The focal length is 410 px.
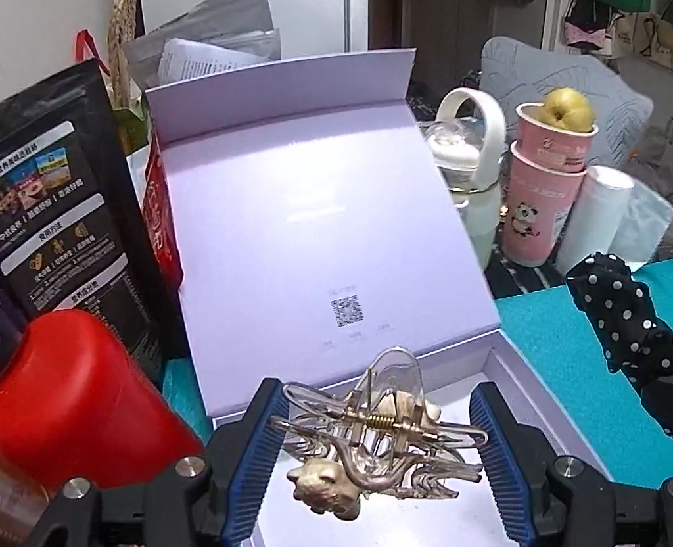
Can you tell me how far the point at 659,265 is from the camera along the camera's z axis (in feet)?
1.310

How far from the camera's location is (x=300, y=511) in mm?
246

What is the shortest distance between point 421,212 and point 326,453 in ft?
0.795

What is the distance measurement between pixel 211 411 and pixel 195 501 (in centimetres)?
19.0

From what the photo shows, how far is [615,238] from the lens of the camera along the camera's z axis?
1.305ft

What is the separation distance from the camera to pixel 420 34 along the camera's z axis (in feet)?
9.695

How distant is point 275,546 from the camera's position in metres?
0.226

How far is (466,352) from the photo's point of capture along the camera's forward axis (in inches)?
11.52

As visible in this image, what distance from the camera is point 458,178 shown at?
330 millimetres

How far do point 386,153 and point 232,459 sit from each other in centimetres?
28.9

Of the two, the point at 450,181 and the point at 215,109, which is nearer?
the point at 215,109

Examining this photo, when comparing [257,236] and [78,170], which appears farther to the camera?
[257,236]

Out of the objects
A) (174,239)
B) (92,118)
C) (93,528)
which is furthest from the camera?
(174,239)

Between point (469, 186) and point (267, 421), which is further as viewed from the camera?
point (469, 186)

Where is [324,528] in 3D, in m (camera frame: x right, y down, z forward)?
(-0.012, 0.172, 0.235)

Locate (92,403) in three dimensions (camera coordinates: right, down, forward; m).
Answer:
(-0.120, 0.062, 0.164)

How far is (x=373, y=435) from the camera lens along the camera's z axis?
0.331 feet

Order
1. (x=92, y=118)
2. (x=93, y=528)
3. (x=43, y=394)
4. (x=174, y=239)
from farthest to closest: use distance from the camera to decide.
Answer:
1. (x=174, y=239)
2. (x=92, y=118)
3. (x=43, y=394)
4. (x=93, y=528)

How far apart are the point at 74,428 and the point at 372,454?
14.9cm

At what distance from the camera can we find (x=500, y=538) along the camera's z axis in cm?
21.6

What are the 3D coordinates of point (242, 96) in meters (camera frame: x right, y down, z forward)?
(-0.078, -0.142, 0.299)

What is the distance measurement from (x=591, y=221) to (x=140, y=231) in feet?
1.412

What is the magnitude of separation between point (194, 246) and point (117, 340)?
9.9 centimetres
